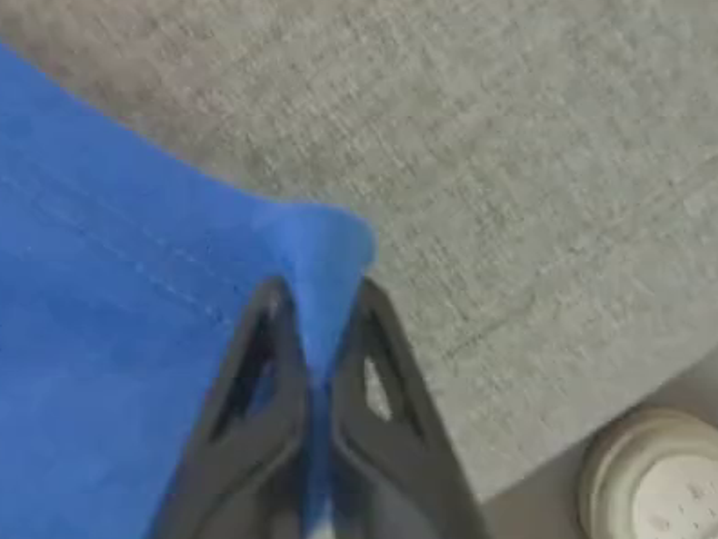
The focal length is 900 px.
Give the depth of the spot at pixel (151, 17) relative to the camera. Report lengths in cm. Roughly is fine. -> I'd say 13 cm.
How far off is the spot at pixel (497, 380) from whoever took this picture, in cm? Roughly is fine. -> It's roughly 16 cm from the lens.
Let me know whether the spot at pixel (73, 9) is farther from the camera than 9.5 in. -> no
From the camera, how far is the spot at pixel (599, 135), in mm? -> I'd estimate 153 mm.
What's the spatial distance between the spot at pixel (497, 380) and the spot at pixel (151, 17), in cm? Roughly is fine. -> About 8 cm, straight-line.
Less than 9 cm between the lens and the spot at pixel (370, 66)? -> no
